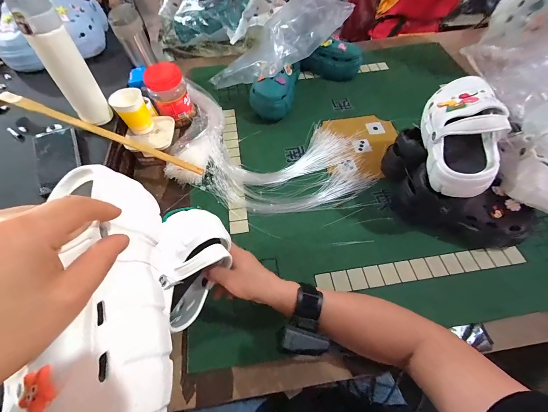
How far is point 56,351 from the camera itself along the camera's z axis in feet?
0.527

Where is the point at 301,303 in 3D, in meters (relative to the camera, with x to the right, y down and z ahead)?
(0.038, 0.136, 0.373)

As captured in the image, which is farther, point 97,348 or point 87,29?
point 87,29

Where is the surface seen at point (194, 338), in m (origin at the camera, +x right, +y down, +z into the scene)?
(-0.129, 0.217, 0.438)

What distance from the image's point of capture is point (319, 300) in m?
0.375

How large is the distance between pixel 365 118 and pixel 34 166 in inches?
30.09

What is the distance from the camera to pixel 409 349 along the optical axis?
1.153ft

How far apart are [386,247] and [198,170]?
1.393 feet

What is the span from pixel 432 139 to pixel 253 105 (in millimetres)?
454

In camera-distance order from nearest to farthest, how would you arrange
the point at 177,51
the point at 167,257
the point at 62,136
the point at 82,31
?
the point at 167,257 → the point at 62,136 → the point at 82,31 → the point at 177,51

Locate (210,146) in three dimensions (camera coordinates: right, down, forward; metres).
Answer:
(-0.147, -0.137, 0.622)

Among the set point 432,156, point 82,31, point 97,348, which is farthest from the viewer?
point 82,31

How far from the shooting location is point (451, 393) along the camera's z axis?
0.294 meters

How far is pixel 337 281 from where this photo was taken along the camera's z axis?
498mm

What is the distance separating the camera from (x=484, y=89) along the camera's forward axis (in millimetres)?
485

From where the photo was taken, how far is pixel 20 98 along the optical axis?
0.563 m

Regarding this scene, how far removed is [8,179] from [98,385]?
0.512m

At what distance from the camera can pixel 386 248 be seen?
547mm

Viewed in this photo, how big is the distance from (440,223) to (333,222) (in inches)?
7.97

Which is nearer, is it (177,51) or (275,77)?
(275,77)

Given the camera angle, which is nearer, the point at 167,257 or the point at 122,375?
the point at 122,375

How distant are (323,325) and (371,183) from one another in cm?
35.2

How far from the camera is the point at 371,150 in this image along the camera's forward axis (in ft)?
2.245
